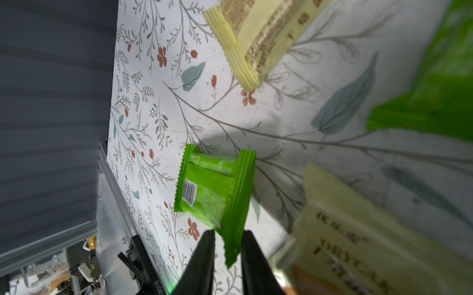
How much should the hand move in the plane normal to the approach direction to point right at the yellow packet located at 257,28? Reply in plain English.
0.5 inches to the right and 3.9 inches up in the tool frame.
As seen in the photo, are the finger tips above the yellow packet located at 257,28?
No.
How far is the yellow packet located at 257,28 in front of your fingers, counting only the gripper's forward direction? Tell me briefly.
1.3 inches in the pointing direction.
